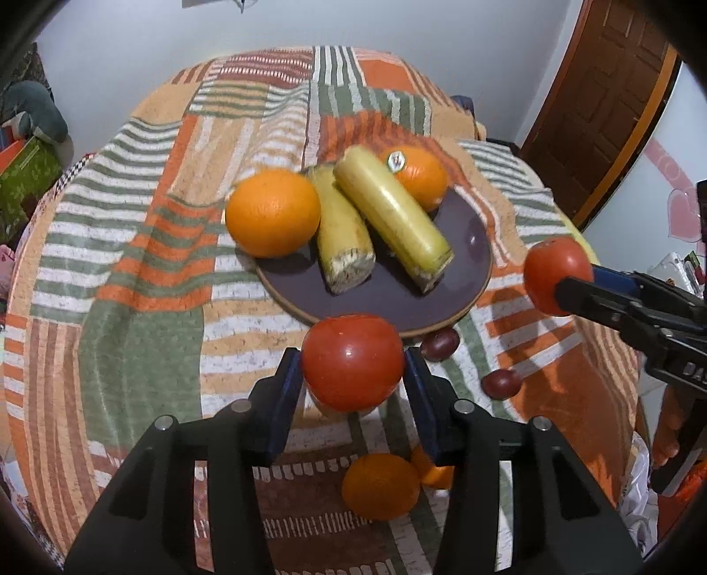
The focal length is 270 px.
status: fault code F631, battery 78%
Prompt: Which one is closer to the lens, the bananas at pixel (393, 217) or the plate at pixel (464, 248), in this image?
Response: Closer: the bananas

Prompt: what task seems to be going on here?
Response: grippers are picking up round red fruits or vegetables around a plate of produce.

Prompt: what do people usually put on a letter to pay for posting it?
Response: a postage stamp

Prompt: what is distance of the red tomato at pixel (352, 362) to the camera
Response: The camera is 3.9 inches from the red tomato at pixel (352, 362).

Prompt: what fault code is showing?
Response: F631

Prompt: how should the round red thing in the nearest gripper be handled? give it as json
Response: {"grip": "gentle", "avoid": "squeezing hard", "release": "lower it softly before letting go"}

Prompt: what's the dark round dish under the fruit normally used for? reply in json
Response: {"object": "plate", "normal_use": "serving or holding food"}

